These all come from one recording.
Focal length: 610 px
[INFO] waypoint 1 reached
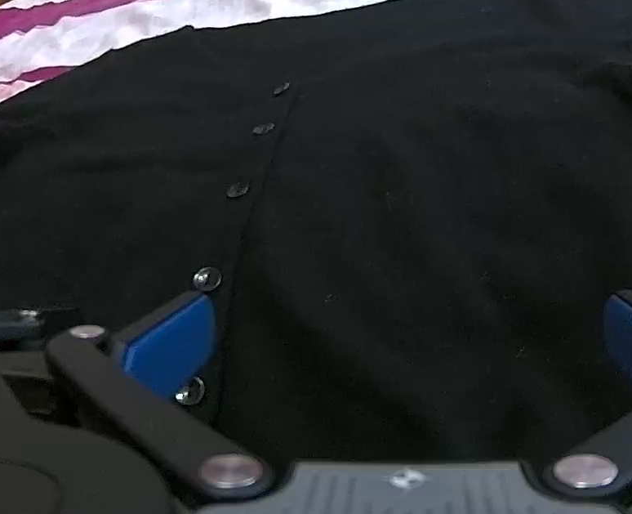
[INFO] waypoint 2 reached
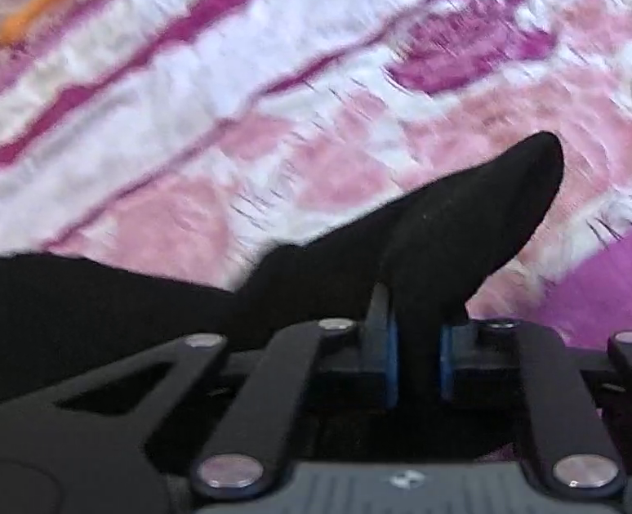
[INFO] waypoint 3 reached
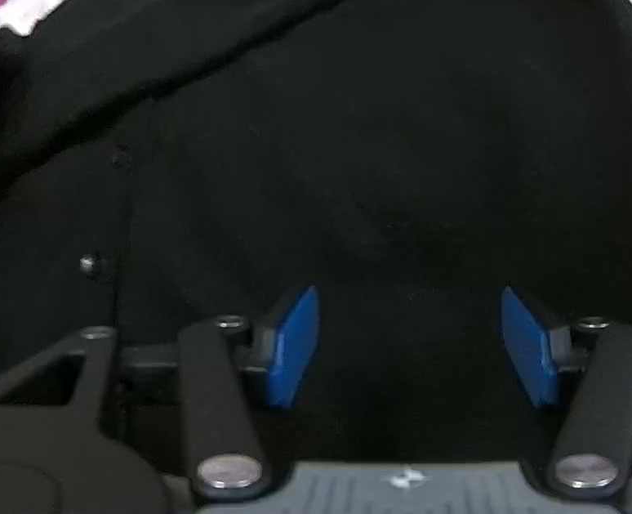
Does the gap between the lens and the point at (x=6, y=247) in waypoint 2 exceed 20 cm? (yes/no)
yes
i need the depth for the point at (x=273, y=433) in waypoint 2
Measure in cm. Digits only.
6.9
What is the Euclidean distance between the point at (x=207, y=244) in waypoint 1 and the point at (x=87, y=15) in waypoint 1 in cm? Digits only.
55.8
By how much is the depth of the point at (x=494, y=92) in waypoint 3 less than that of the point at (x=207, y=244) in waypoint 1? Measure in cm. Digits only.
8.8
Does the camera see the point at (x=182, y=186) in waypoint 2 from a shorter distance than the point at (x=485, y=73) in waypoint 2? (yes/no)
no
